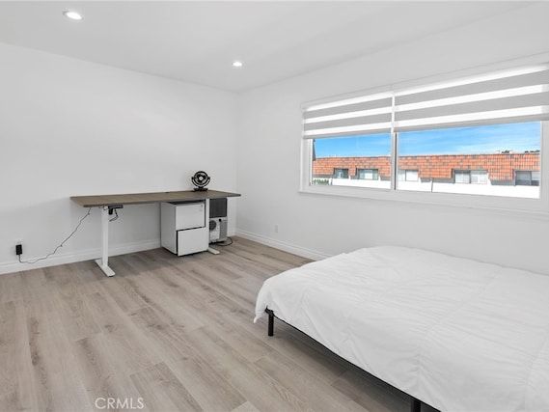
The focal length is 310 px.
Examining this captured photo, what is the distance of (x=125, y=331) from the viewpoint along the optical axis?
2.28 m

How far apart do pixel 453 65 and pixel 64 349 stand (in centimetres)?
383

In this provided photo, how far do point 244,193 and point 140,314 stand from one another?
117 inches

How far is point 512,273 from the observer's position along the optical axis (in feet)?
7.91

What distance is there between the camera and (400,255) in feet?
9.30

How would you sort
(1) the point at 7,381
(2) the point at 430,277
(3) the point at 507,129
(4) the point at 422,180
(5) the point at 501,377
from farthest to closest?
(4) the point at 422,180 → (3) the point at 507,129 → (2) the point at 430,277 → (1) the point at 7,381 → (5) the point at 501,377

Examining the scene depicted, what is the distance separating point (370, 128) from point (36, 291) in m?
3.79

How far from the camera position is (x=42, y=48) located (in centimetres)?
334

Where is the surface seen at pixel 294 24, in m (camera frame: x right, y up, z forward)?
(0.18, 1.60, 2.78)

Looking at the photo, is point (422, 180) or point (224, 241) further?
point (224, 241)

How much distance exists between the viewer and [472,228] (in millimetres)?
2849

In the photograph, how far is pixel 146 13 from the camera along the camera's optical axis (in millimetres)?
2569

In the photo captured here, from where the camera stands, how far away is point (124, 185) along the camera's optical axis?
4.17 m

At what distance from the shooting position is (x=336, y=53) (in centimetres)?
345

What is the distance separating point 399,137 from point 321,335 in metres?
2.38

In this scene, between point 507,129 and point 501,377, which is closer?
point 501,377

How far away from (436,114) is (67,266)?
14.3 ft

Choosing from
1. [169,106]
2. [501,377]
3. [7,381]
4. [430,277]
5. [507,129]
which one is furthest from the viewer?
[169,106]

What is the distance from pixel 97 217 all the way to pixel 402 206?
3.68 meters

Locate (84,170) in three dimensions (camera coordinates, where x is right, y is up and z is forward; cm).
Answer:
(-238, 44, 382)

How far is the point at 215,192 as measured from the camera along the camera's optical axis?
4714 mm

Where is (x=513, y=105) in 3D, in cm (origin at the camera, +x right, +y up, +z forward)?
(193, 81, 261)

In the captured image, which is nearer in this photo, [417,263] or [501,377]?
[501,377]
